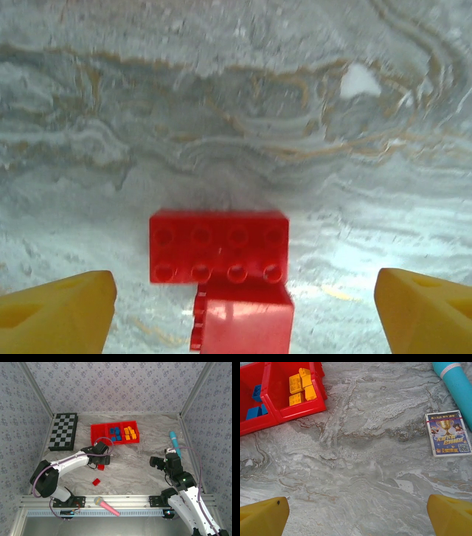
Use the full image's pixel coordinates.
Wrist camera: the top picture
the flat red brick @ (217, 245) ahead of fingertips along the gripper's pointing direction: 3.4 cm
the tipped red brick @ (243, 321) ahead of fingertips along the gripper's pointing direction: 1.4 cm
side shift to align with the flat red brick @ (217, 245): 1.1 cm to the left
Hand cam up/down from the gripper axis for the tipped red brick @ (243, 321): Down
